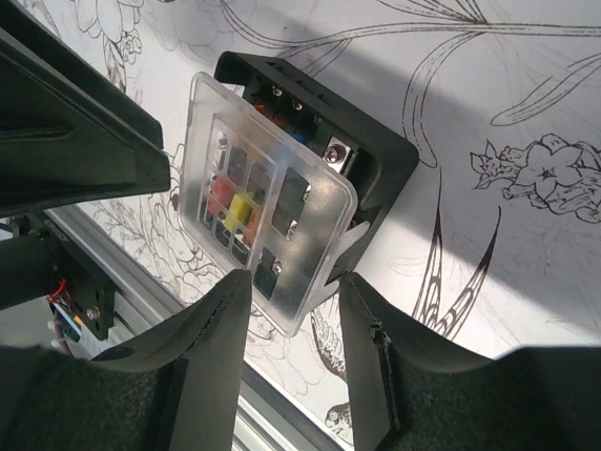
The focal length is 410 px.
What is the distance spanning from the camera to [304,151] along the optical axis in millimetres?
140

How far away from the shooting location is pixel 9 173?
12.7 centimetres

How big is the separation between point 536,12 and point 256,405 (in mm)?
257

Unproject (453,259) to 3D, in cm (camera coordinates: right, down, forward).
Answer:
(6.1, 1.3, 16.4)

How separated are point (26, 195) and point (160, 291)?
20.2cm

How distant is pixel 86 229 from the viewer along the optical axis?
14.92 inches

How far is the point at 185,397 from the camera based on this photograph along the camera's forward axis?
0.064 metres

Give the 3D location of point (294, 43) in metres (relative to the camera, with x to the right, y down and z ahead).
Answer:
(-0.003, -0.082, 0.187)

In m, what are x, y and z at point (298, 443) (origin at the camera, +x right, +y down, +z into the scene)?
(-0.001, 0.136, 0.255)

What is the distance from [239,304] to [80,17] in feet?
0.936

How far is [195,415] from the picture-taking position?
0.070 m

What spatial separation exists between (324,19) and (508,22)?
7.4 cm

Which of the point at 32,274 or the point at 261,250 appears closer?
the point at 261,250

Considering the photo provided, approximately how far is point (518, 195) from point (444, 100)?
43mm

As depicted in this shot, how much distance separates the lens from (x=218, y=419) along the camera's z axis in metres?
0.090

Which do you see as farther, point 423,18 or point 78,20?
point 78,20

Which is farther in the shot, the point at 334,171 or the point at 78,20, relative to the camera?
the point at 78,20

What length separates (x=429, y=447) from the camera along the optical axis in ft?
0.187

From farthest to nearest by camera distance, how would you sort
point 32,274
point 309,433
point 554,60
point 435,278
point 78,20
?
point 32,274
point 78,20
point 309,433
point 435,278
point 554,60

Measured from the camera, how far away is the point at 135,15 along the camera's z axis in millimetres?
256

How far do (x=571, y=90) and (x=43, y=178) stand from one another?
0.169 metres

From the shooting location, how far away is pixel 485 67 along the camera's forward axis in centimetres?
14.1

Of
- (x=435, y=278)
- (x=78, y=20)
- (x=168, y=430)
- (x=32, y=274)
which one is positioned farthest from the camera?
(x=32, y=274)
